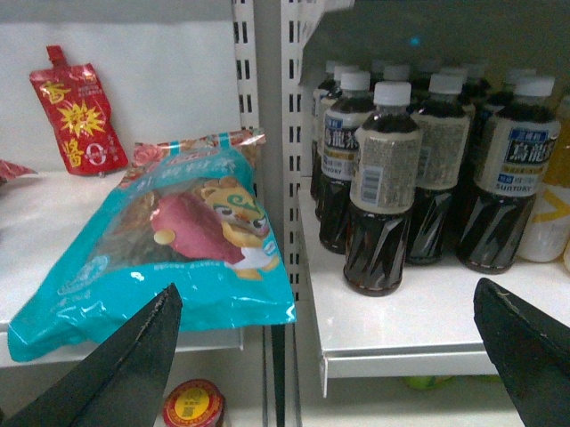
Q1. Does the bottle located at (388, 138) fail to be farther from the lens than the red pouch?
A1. Yes

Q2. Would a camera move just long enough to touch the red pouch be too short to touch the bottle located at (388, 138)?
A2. No

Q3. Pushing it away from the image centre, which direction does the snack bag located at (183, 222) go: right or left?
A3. Left

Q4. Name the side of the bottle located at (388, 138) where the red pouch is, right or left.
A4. Left

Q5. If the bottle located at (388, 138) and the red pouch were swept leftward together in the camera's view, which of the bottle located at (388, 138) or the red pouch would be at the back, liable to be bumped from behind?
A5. The bottle

